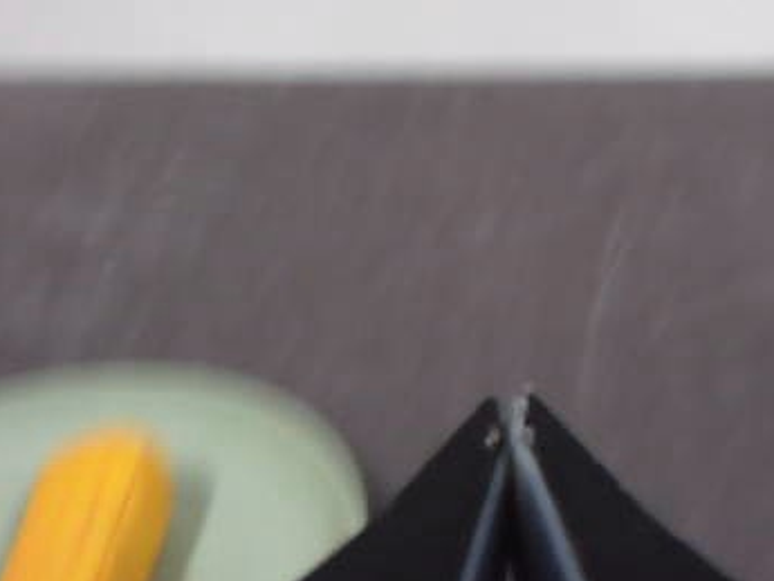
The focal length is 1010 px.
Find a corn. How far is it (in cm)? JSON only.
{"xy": [93, 530], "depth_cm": 29.7}
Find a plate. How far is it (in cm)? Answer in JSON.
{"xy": [259, 467], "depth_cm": 36.5}
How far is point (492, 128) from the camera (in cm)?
69.4
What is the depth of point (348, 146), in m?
0.668
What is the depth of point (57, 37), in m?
0.807
